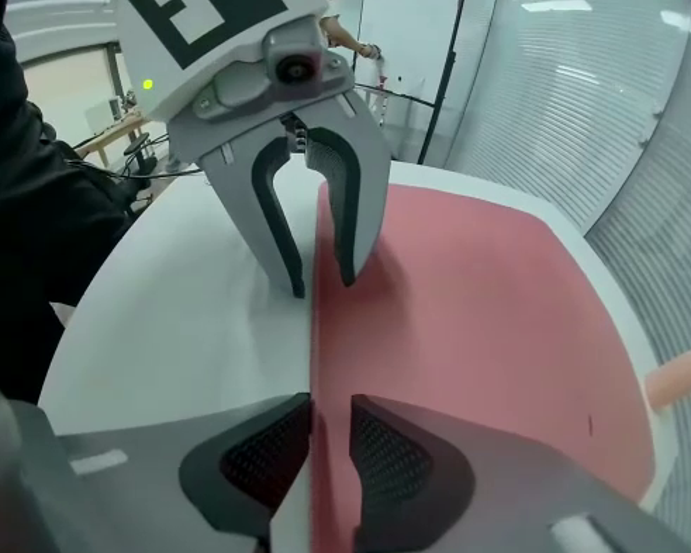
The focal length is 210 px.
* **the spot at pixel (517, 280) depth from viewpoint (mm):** 182
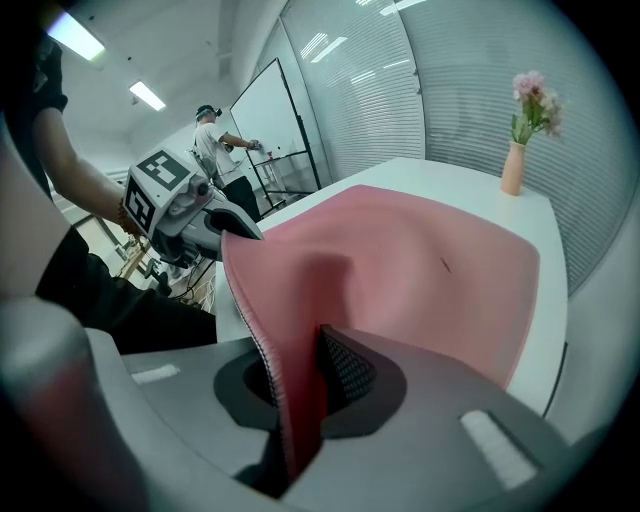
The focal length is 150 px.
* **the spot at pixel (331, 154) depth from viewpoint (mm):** 1429
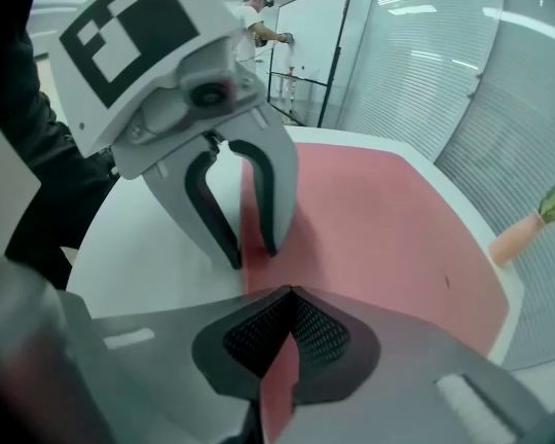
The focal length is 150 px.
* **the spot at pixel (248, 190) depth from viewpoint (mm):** 221
